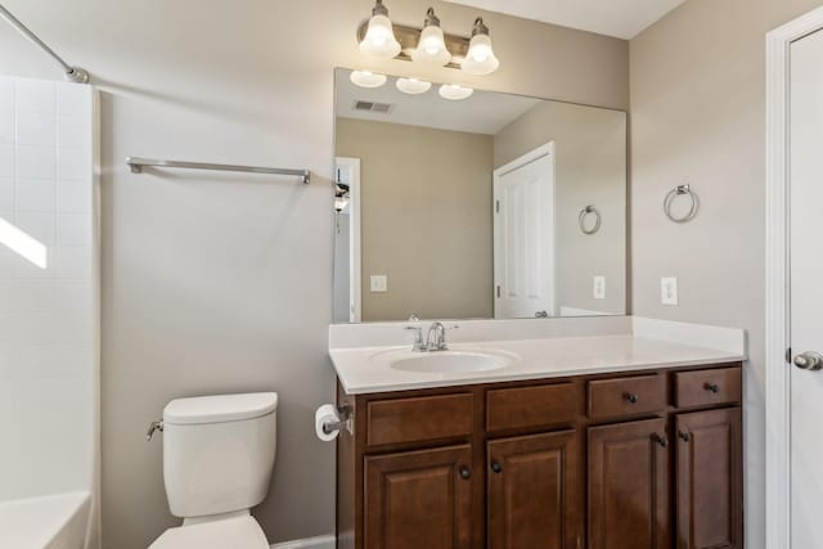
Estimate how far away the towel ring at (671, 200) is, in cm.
183.1
